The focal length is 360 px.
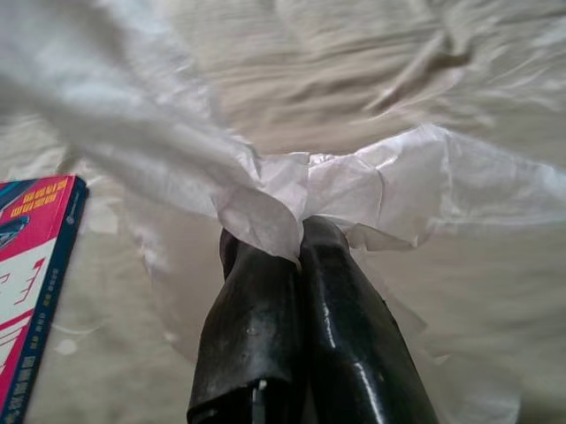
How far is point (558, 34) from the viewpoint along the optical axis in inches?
12.83

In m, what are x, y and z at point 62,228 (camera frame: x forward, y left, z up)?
(0.216, 0.134, -0.012)

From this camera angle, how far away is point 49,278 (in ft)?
0.650

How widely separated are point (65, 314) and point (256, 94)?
209mm

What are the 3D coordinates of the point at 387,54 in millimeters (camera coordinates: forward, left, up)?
(322, -95, 140)

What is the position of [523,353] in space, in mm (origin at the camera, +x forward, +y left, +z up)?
(173, -118, -71)

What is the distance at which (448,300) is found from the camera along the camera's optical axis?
0.185 meters

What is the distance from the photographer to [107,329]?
0.184 metres

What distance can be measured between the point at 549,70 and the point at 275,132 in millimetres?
239

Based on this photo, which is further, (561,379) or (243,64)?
(243,64)

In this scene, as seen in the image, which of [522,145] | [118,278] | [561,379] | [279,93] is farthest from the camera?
[279,93]

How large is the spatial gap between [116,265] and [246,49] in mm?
231

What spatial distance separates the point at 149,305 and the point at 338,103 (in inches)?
8.03

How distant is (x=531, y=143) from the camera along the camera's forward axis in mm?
244

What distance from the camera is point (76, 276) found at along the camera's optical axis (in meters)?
0.204

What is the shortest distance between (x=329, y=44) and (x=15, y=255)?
0.298 m

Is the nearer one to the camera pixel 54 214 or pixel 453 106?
pixel 54 214

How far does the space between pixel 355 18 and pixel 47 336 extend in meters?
0.367

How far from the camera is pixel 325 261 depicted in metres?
0.065

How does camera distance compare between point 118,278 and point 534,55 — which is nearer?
point 118,278

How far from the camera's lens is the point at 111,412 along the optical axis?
16.2 cm

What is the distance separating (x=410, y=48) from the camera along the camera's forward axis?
32.5cm

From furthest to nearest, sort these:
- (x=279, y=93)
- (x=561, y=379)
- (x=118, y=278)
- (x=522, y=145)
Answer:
(x=279, y=93), (x=522, y=145), (x=118, y=278), (x=561, y=379)
